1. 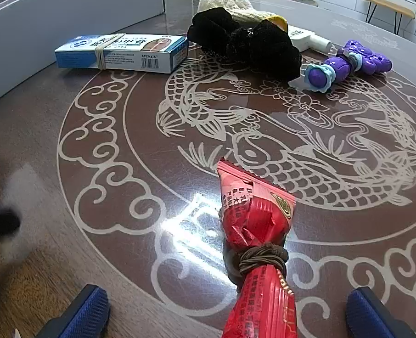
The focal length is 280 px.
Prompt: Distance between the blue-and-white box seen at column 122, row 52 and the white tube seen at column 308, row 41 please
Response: about 0.213 m

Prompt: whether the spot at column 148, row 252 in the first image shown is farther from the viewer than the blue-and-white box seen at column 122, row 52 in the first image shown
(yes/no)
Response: no

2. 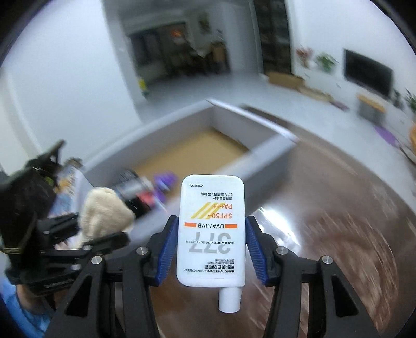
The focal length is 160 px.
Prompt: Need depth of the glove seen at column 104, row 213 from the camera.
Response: about 0.121 m

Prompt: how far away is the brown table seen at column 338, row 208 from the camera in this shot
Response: about 0.270 m

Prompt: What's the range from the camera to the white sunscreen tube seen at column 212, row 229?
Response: about 0.107 m

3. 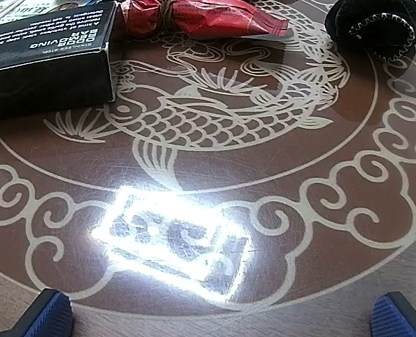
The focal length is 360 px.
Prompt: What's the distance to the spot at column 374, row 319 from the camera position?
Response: about 0.110 m

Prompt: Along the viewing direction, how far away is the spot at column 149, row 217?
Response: about 0.147 m

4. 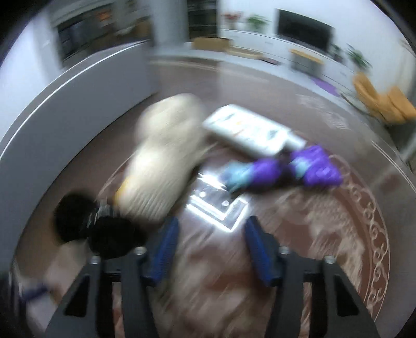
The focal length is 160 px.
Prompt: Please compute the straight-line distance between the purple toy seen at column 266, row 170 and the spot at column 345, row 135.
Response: about 0.248 m

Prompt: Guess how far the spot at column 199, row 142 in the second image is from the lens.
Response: about 0.493 m

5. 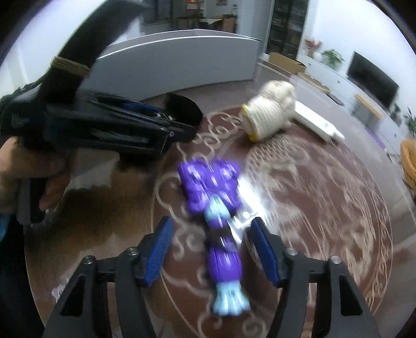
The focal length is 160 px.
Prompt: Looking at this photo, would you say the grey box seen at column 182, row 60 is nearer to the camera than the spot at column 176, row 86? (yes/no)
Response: yes

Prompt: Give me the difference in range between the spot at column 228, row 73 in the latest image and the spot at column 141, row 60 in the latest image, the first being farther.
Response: about 0.080 m

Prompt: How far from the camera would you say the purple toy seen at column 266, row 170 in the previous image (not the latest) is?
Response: about 0.151 m

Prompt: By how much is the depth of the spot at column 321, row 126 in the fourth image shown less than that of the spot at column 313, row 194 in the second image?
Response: 0.071 m

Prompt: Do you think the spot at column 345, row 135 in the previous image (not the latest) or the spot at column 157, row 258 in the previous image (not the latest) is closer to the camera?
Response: the spot at column 157, row 258 in the previous image (not the latest)

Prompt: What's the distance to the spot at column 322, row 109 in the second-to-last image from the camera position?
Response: about 0.273 m

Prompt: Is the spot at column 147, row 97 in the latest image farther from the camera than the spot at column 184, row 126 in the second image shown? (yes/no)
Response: no

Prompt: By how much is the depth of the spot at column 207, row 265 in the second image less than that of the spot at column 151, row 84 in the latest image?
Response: 0.060 m

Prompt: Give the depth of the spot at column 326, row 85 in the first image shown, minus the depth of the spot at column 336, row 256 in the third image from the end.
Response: 0.104 m

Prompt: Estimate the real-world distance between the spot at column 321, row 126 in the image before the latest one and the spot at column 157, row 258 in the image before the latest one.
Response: about 0.319 m

